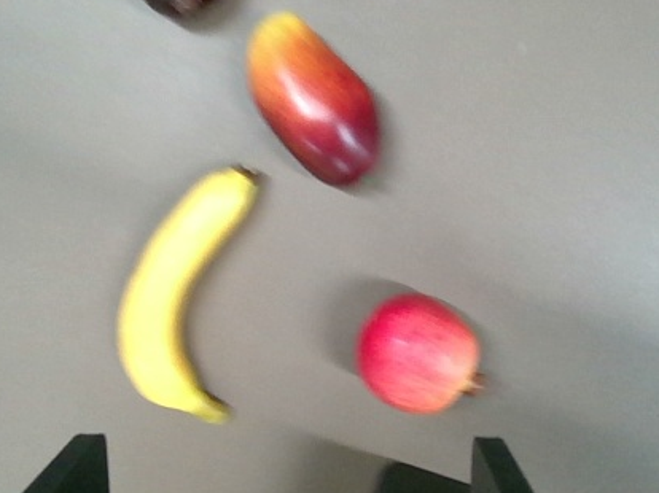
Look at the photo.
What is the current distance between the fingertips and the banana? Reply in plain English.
From the end effector fingertips to the banana it is 27.9 centimeters.

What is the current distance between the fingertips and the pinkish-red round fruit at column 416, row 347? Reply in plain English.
From the end effector fingertips to the pinkish-red round fruit at column 416, row 347 it is 23.1 centimeters.

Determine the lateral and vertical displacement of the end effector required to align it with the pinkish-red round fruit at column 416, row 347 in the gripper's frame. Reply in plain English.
To center the pinkish-red round fruit at column 416, row 347 on the tool axis, the gripper moves 6.5 centimeters right and 2.7 centimeters down.

